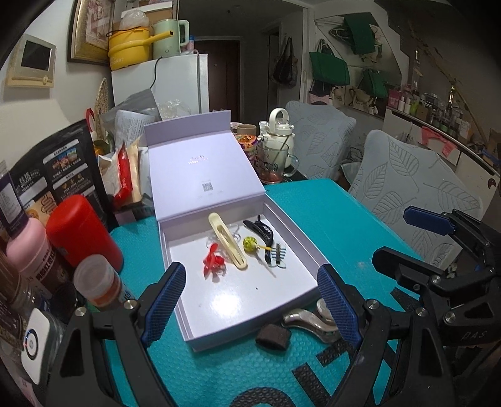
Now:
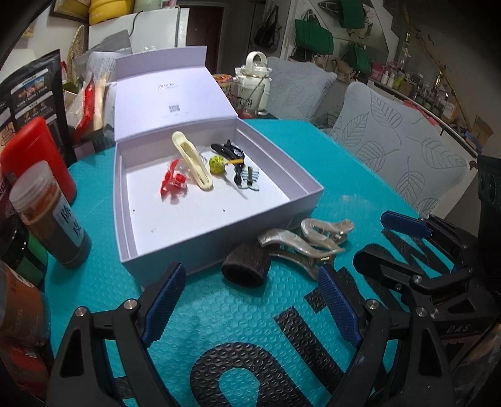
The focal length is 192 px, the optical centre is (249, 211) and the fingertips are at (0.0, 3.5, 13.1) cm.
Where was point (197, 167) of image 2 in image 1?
[233, 249]
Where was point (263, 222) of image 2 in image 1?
[287, 306]
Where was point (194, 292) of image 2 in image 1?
[234, 353]
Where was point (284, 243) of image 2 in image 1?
[302, 320]
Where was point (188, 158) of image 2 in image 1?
[224, 241]
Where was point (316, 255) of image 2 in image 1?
[326, 329]
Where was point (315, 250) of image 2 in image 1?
[325, 325]
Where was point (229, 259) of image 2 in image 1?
[261, 335]
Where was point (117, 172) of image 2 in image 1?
[164, 250]
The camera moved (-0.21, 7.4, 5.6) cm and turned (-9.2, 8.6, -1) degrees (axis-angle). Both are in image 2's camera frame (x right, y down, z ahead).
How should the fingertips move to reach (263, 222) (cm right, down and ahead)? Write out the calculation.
Match in image 1: (287, 306)
Lens distortion: too large to triangulate
Depth by eye ≈ 18.4 cm
Right of the camera = (x − centre x) × depth ÷ focal length = (263 − 249) × 18.4 ÷ 192 = 1.3 cm
Down from the camera = (y − centre y) × depth ÷ focal length = (222 − 211) × 18.4 ÷ 192 = 1.1 cm
Offset = (right, down, depth) − fingertips = (1.3, 1.1, 18.4) − (0.0, 3.5, 13.1) = (1.3, -2.4, 5.3) cm
Would closing now pinch that exact spot? no
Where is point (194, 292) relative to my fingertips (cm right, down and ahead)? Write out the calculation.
Match in image 1: (234, 353)
Lens distortion: too large to triangulate
Depth by eye ≈ 16.8 cm
Right of the camera ≈ -5.3 cm
Down from the camera ≈ 7.8 cm
Offset = (right, down, depth) − fingertips = (-5.3, 7.8, 16.8) − (0.0, 3.5, 13.1) = (-5.3, 4.3, 3.7) cm
Would closing now pinch that exact spot? no
